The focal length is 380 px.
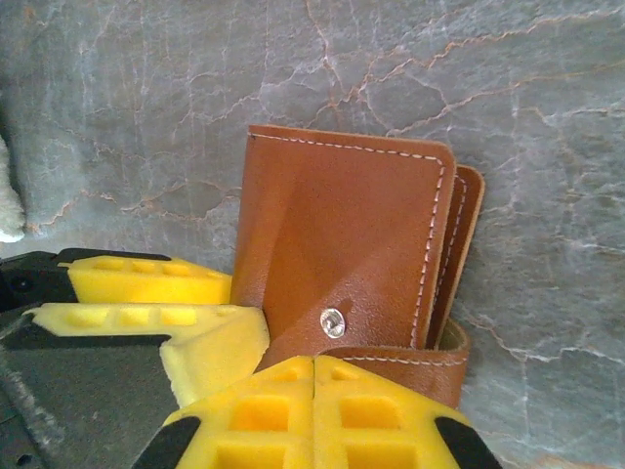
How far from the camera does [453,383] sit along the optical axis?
9.7 cm

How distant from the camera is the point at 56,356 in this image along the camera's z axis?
0.278 feet

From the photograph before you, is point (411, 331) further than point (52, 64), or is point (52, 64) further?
point (52, 64)

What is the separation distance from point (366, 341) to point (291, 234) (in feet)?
0.123

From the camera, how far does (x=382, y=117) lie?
4.55 inches

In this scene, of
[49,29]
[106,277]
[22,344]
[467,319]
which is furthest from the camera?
[49,29]

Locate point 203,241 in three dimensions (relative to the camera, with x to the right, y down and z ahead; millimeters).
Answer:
(-51, 5, 172)

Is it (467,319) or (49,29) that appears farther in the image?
(49,29)

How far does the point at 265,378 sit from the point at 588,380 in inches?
3.07

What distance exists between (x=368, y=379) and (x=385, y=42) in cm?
9.3

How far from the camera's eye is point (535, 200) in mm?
94

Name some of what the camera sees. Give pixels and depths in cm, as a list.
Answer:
- card holder [342, 234]: 10.3 cm

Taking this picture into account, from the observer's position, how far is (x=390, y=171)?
92 millimetres

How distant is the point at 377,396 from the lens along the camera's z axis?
7.1 centimetres

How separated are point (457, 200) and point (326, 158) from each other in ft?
0.118

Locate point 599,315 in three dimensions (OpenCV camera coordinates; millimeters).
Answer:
(67, 20, 89)

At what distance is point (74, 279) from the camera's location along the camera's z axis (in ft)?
0.425

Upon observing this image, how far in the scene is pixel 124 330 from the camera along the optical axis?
0.327ft
